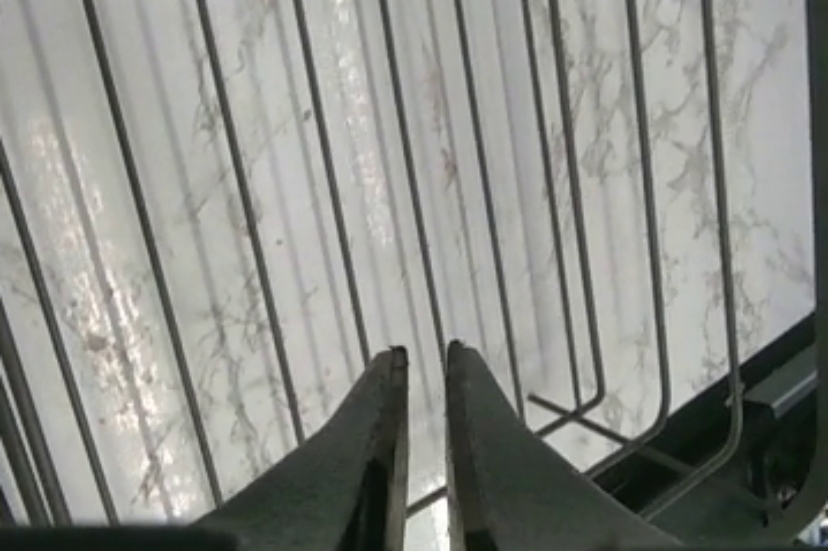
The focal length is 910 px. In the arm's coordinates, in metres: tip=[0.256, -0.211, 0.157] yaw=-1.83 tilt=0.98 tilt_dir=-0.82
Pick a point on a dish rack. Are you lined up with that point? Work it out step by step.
Dish rack: pixel (271, 102)
Where the gripper would land if lowered vertically: (121, 283)
Error right in the picture ≈ 0.048 m
Error up in the picture ≈ 0.053 m
Picture right, in the arm's axes = (cos(yaw), sin(yaw)) = (cos(-1.83), sin(-1.83)) = (-0.256, -0.967)
Picture up, in the arm's axes = (-sin(yaw), cos(yaw)) = (0.967, -0.256)
Move = error right · picture right + error up · picture up = 0.048 · (-0.256, -0.967) + 0.053 · (0.967, -0.256) = (0.039, -0.060) m
Target = tip + move = (0.256, -0.211) + (0.039, -0.060) = (0.295, -0.271) m
Distance to move = √(0.039² + (-0.060)²) = 0.072 m
Lined up (within 0.02 m)? 0.072 ≥ 0.02, so no
